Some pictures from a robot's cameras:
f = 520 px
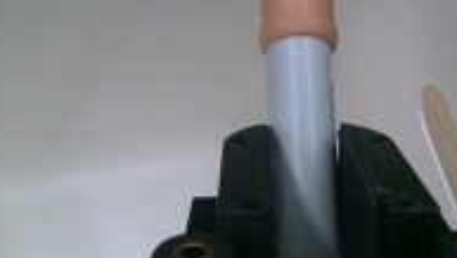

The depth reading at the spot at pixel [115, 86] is 24.5 centimetres.
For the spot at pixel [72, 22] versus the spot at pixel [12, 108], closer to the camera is the spot at pixel [72, 22].
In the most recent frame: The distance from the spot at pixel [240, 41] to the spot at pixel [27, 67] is 9.2 centimetres.
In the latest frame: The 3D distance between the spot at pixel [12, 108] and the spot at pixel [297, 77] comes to 18.2 centimetres.
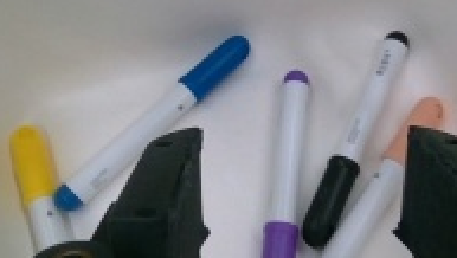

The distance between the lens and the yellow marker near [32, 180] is 26.5 centimetres.
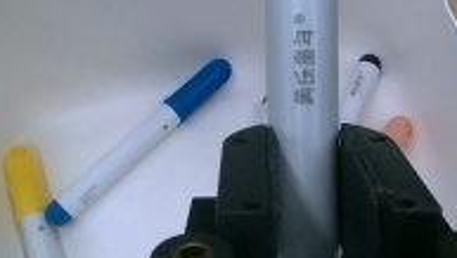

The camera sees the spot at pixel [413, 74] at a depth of 28.1 centimetres.
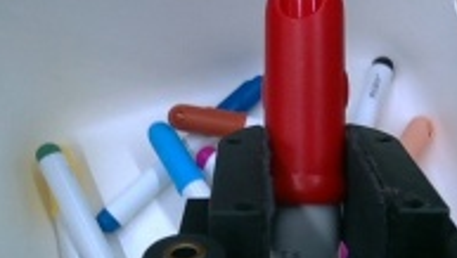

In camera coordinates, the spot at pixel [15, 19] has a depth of 26.5 centimetres.
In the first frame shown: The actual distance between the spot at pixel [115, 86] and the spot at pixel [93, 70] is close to 1.5 centimetres.
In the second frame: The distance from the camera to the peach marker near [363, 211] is 25.1 centimetres.
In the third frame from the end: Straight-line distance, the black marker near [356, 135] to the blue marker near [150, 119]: 10.9 centimetres.
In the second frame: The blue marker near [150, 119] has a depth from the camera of 27.9 centimetres.
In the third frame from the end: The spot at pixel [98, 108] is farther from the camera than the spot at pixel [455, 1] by 5.5 centimetres.
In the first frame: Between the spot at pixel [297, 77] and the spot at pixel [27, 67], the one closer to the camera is the spot at pixel [297, 77].
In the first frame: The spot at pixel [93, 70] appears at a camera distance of 23.3 centimetres.
